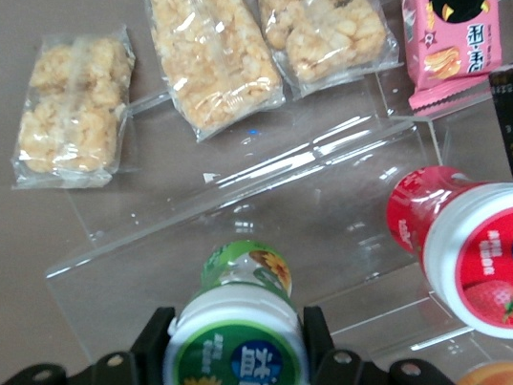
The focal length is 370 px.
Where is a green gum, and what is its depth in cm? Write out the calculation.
Position in the image: (234, 352)
Edges: (168, 331), (301, 331)
Apparent span = 301 − 168 = 133 px
Physical span ≈ 4.9 cm
Distance from the camera = focal length × physical span ÷ apparent span = 370 × 4.9 ÷ 133 = 13.6 cm
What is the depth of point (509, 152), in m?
0.190
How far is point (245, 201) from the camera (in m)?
0.295
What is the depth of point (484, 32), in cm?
21.2
